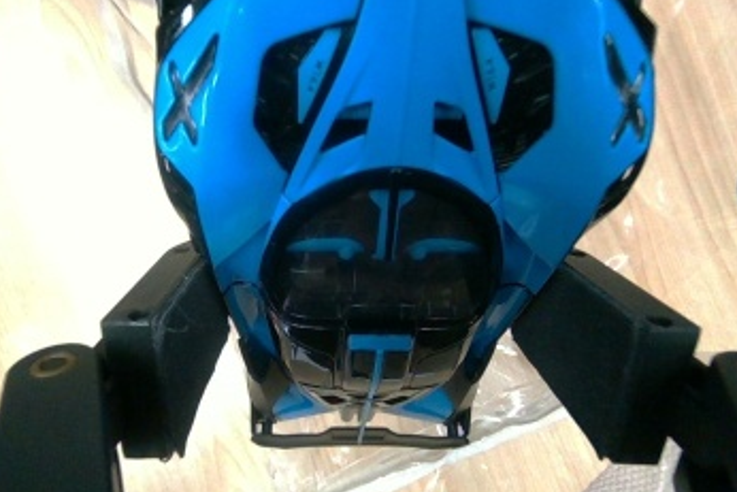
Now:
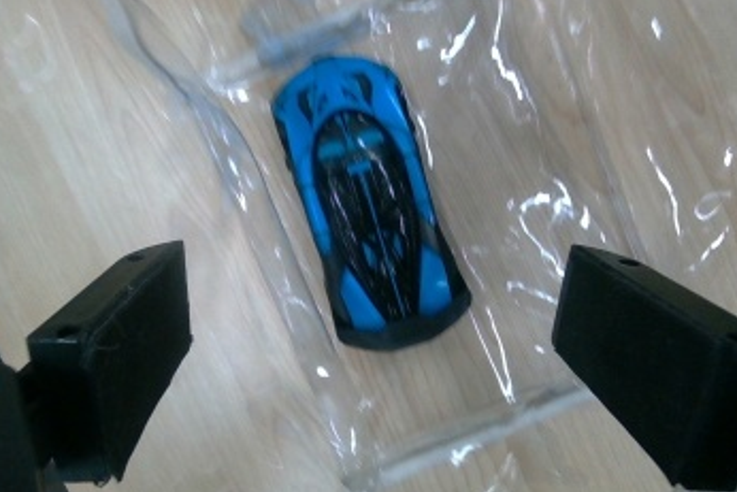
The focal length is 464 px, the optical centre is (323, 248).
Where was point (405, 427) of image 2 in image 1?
[344, 457]
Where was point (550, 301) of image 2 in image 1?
hidden
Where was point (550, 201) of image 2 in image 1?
hidden
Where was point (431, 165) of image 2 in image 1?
hidden
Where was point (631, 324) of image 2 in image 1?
on the gripper
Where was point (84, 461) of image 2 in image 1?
on the gripper
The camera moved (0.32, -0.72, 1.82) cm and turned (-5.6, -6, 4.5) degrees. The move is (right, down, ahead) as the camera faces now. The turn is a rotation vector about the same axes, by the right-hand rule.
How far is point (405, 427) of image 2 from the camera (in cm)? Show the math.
Match in image 1: (344, 457)
Lens distortion: small
Without the rotation = (344, 457) rotated by (5.6, 6, -4.5) degrees = (406, 403)
Shift in y = 403 - 427 = -24 px
Pixels from centre = 403 - 248 = 155 px
Depth = (focal length * move down - pixels from centre * move ahead) / shift = (464 * (-0.72) - 155 * 1.82) / (-24) = (-334.08 - 282.1) / (-24) = -616.18 / (-24) = 25.7 cm
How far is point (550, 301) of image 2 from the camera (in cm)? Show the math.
Match in image 1: hidden, so can't triangulate
Depth by eye ≈ 25.8 cm
